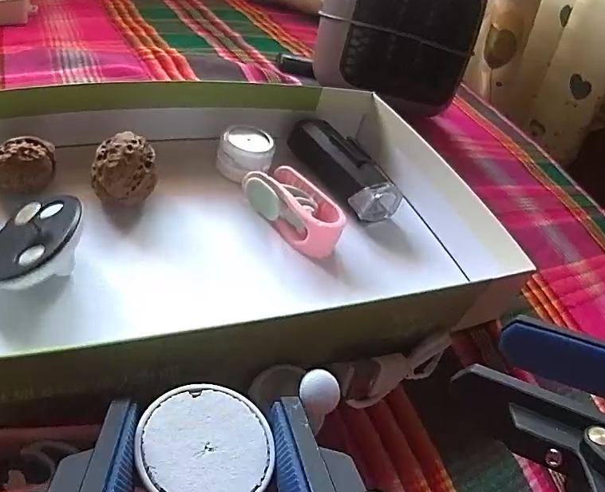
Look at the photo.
> Where along the depth axis is the spot at (315, 121), counting from the camera? Reply in plain English.
About 26.3 cm from the camera.
> What is the distance between the camera and the round white-topped container at (204, 451)? Reply in plain English.
I'd estimate 10.2 cm.
> The spot at (163, 281) or the spot at (219, 426), farther from camera? Reply in plain English.
The more distant is the spot at (163, 281).
> What distance separates the spot at (452, 274) from the camera? Reply in plain English.
Its depth is about 23.8 cm.
